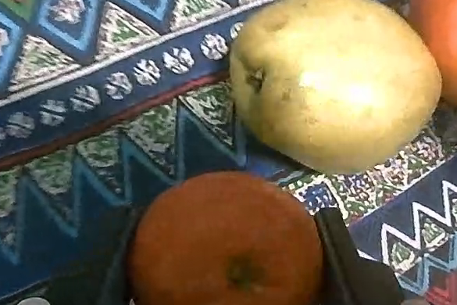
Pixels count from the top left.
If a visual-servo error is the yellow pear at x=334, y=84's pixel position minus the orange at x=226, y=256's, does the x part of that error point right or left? right
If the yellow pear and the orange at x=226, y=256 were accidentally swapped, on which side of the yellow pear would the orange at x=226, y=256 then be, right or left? right
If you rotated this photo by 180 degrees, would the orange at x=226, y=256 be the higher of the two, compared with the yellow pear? yes
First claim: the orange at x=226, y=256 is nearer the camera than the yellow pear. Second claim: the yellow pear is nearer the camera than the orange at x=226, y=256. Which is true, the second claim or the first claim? the first claim
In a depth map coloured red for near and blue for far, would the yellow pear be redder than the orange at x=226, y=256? no
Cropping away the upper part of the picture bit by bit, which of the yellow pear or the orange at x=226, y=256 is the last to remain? the orange
